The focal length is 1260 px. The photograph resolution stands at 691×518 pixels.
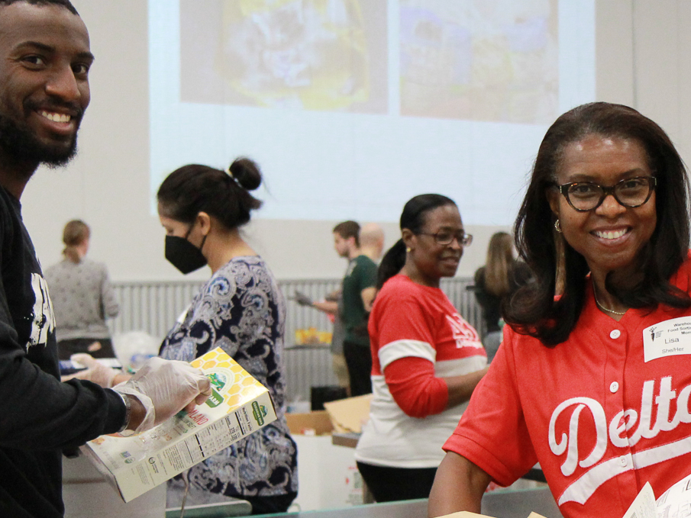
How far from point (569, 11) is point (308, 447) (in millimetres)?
5702

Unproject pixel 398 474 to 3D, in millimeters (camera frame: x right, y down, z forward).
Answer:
(141, 578, 3357)

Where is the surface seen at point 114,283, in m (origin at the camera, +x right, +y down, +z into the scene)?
(-1.44, 0.16, 8.06)

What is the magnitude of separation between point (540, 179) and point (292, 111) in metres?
6.91

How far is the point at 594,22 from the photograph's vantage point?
9.60m

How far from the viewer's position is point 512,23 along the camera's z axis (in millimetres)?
9183

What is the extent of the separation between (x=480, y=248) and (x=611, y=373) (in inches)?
304

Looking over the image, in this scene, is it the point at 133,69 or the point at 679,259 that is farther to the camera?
the point at 133,69

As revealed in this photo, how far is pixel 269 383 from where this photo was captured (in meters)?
2.85

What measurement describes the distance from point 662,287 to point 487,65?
7.67 metres

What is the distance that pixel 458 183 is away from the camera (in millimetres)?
8958

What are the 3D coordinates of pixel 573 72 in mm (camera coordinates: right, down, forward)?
(1719, -1407, 9464)

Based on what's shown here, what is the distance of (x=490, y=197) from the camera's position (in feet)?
29.8

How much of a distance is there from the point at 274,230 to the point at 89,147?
1321mm

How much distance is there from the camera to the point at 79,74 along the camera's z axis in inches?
59.1

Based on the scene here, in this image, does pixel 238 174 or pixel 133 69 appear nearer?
pixel 238 174

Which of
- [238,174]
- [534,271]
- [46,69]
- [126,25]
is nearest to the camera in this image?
[46,69]

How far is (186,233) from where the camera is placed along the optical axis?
9.86 feet

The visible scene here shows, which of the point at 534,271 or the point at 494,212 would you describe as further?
the point at 494,212

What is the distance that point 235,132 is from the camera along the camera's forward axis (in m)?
8.31

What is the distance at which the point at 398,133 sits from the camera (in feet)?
28.8

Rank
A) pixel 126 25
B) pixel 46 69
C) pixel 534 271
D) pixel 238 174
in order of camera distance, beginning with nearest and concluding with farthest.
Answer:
pixel 46 69, pixel 534 271, pixel 238 174, pixel 126 25

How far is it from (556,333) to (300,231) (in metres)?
7.02
